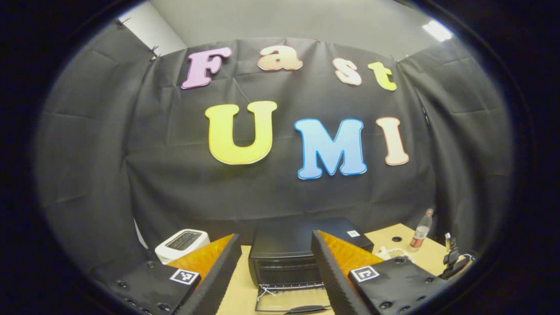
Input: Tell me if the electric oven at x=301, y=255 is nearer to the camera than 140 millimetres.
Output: Nope.
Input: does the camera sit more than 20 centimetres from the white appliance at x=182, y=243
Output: Yep.
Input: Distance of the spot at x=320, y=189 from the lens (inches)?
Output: It's 28.9 inches away.
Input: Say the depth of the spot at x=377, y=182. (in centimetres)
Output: Around 73.5 centimetres.
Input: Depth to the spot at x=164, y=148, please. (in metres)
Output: 0.658 metres or so.
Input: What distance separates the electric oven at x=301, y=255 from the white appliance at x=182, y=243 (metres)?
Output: I'd say 0.403 metres.
